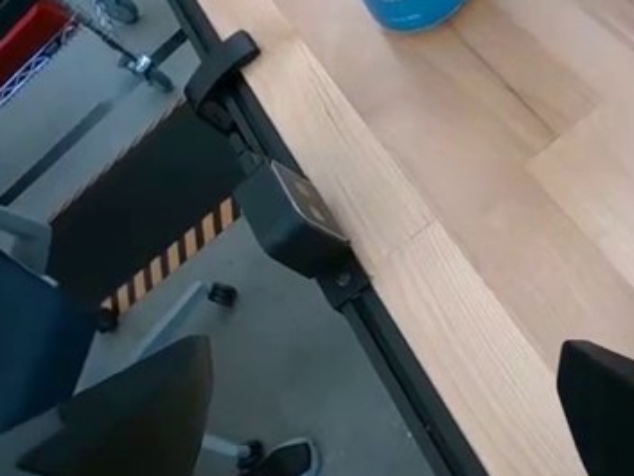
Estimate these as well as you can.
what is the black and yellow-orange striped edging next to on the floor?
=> a dark floor mat
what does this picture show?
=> a close view of a light wooden tabletop with a black rail and a black box along its edge, with a grey floor below.
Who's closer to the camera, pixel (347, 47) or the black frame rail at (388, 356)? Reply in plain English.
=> That's the black frame rail at (388, 356).
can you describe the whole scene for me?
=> a light wood table runs diagonally across the view, with a blue object at the top and a black rail and box fixed along its edge. below it there's a grey floor with a dark mat with striped edging, part of a blue chair, some caster wheels and a shoe. two dark gripper fingers poke in from the lower corners.
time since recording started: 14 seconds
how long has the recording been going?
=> it's been going for 14 seconds.
